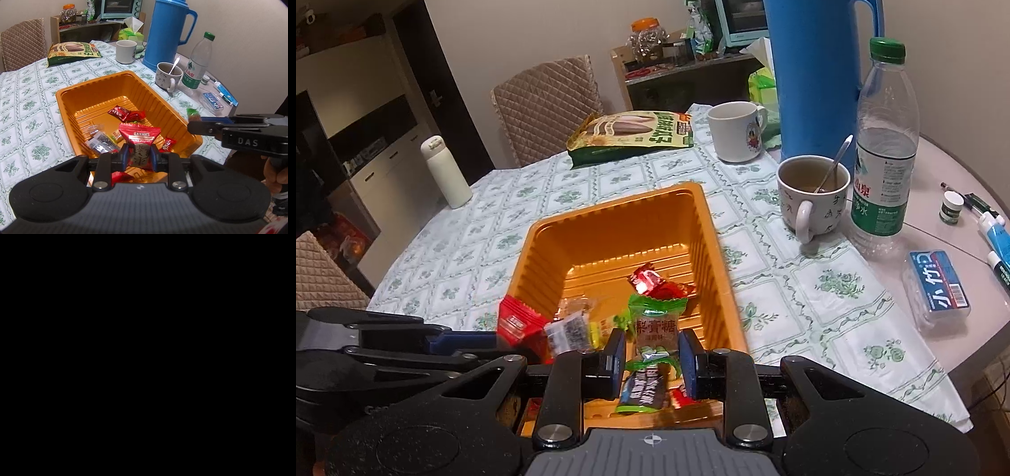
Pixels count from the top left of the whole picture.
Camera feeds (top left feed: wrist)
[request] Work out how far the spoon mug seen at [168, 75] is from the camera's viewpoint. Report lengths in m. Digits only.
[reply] 0.382
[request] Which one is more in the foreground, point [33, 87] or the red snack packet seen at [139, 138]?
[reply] red snack packet seen at [139, 138]
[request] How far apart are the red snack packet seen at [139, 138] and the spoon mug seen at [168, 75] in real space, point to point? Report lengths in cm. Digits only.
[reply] 29.0
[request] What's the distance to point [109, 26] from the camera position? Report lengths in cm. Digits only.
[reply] 110.4
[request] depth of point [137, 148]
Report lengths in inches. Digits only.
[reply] 5.4
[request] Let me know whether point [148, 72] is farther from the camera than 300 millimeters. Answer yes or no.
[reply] yes
